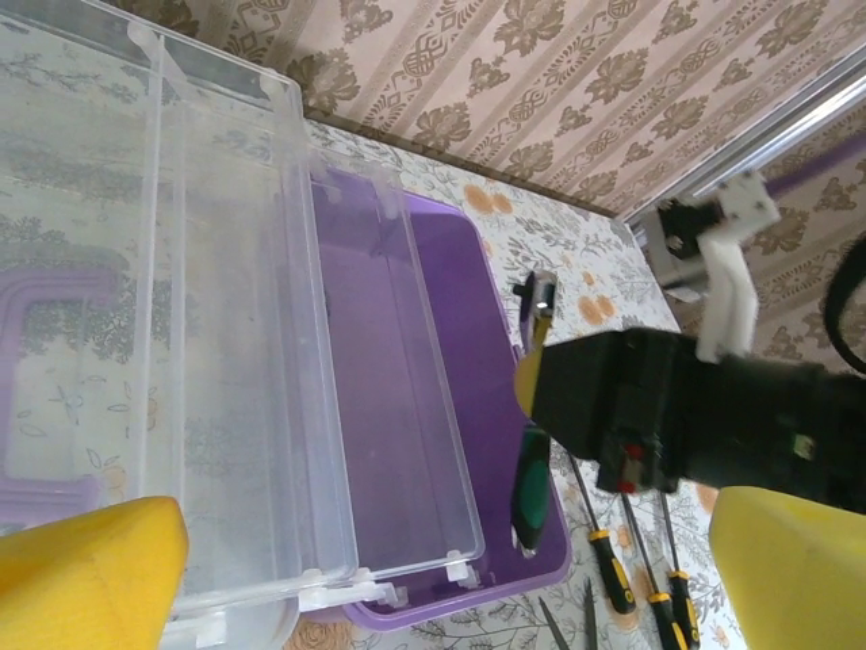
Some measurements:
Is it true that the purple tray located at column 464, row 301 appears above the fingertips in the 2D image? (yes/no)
Yes.
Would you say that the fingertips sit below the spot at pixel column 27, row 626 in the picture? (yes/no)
No.
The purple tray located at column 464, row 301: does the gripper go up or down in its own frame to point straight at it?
Down.
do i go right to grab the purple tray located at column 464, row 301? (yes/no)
Yes.
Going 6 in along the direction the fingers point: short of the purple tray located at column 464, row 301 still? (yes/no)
Yes.
